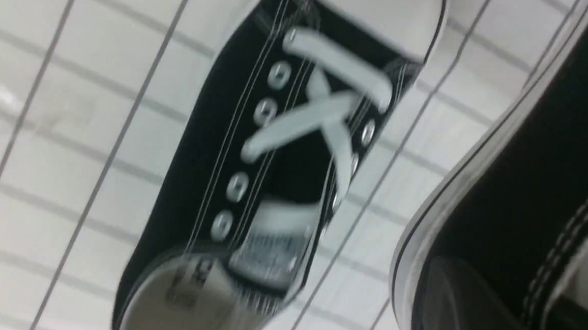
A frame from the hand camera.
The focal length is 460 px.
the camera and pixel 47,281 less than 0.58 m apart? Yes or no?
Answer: yes
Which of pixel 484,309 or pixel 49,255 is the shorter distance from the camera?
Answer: pixel 484,309
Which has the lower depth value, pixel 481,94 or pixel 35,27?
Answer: pixel 35,27
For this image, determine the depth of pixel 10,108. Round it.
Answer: around 0.24 m
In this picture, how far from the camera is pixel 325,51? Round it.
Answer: around 0.19 m
